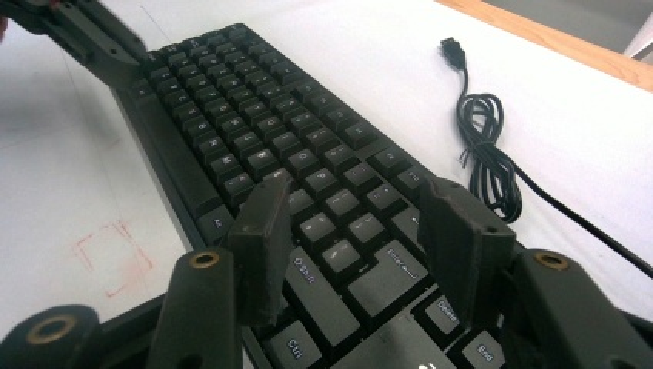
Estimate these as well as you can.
Operator: Find the distance between pixel column 619, row 300 and the camera.
[a] 27.0 cm [b] 16.0 cm [c] 45.5 cm [d] 9.5 cm
Robot: [b] 16.0 cm
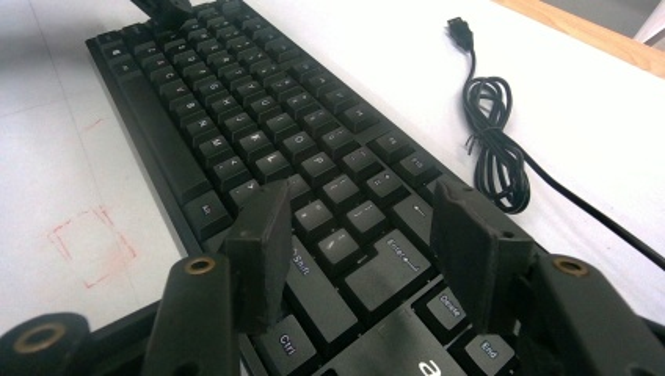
Operator: Find the distance between pixel column 275, row 82 and the camera.
[a] 14.8 cm [b] 21.9 cm
Robot: [b] 21.9 cm
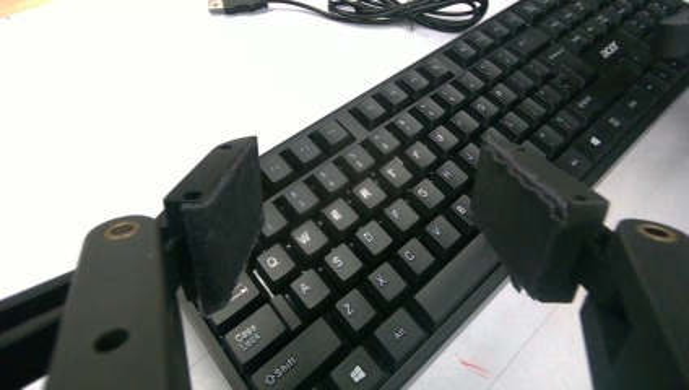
Operator: Find the distance between pixel column 281, row 127 and the camera.
[a] 60.0 cm [b] 36.4 cm [c] 98.9 cm [d] 22.1 cm
Robot: [d] 22.1 cm
